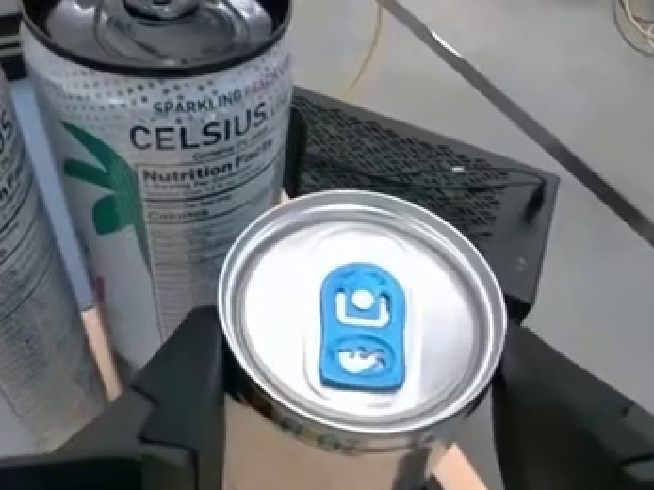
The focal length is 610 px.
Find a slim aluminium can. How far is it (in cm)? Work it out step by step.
Location: (155, 12)
Opposite edges: (61, 170), (289, 103)
Apparent span = √((289 − 61)² + (170 − 103)²) = 238 px
Real span ≈ 5.0 cm
Depth = focal length × real span ÷ apparent span = 610 × 5.0 ÷ 238 = 12.8 cm
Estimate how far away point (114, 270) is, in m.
0.148
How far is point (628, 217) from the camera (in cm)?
160.7
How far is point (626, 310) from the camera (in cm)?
139.9
